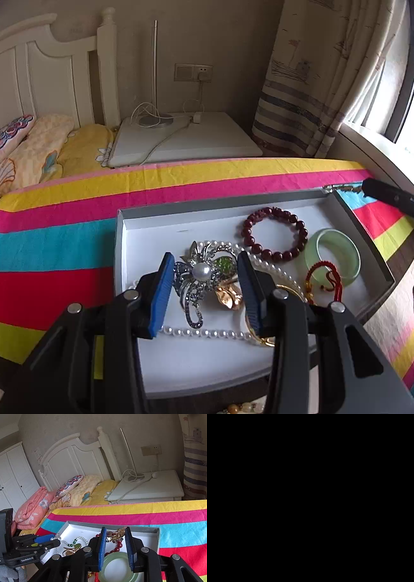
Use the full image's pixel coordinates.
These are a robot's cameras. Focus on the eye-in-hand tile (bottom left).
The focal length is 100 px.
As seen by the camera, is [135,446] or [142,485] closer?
[142,485]

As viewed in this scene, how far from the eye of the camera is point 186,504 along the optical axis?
0.214 meters

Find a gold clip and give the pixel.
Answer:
[117,536]

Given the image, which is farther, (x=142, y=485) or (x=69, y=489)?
(x=69, y=489)

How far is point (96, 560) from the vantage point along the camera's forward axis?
64mm

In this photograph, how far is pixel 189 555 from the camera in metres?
0.113

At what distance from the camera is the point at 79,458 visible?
1.105 metres

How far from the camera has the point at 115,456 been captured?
948 millimetres

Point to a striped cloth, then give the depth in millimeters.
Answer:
[197, 528], 146 millimeters

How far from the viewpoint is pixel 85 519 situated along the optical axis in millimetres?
358

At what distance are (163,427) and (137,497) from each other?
63.9 centimetres

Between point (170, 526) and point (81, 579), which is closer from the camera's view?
point (81, 579)

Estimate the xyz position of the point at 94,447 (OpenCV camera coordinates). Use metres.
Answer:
(-0.103, -0.508, 0.947)

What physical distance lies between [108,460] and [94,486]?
0.287 m

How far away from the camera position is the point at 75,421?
0.881 m

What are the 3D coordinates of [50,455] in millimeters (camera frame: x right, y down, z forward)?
(-800, -639, 1281)

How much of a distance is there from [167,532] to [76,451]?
3.839 feet

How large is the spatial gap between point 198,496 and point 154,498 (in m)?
0.300

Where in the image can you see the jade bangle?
(119, 571)

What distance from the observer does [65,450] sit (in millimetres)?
1120
